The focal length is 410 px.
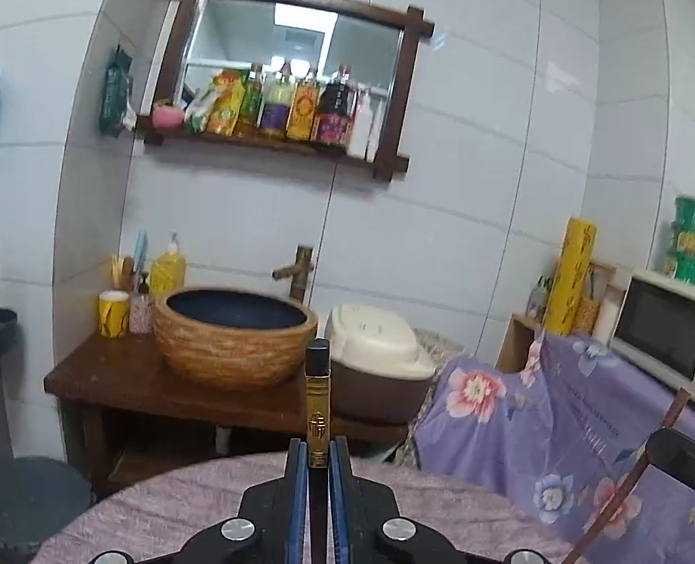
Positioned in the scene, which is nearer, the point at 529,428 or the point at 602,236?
the point at 529,428

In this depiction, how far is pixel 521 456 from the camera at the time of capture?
0.852 meters

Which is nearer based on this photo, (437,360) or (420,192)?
(437,360)

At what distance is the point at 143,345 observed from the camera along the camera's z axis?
0.942 meters

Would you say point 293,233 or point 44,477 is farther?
point 293,233

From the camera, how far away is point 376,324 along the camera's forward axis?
34.02 inches

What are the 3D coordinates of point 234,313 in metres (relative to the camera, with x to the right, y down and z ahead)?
(-0.299, 0.081, 1.070)

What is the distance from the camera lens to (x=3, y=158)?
2.037 feet

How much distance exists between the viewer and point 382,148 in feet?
3.736

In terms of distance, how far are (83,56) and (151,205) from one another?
528mm

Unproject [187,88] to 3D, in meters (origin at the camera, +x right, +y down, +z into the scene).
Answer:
(-0.448, -0.584, 1.048)

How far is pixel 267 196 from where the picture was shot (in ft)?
3.746

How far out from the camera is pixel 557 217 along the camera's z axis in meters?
1.314

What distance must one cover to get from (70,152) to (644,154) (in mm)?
1547

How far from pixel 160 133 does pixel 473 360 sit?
1.001 meters

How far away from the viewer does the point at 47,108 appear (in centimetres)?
62.5

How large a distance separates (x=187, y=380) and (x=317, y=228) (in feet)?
1.887

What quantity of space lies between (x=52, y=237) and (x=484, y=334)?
1.289 meters

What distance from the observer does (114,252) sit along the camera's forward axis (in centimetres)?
104.5

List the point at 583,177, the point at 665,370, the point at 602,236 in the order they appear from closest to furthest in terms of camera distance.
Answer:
the point at 665,370
the point at 602,236
the point at 583,177

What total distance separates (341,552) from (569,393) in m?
1.126

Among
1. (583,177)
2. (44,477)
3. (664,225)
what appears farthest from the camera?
(583,177)

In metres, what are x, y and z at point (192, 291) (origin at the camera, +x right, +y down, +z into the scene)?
(-0.394, 0.018, 1.005)
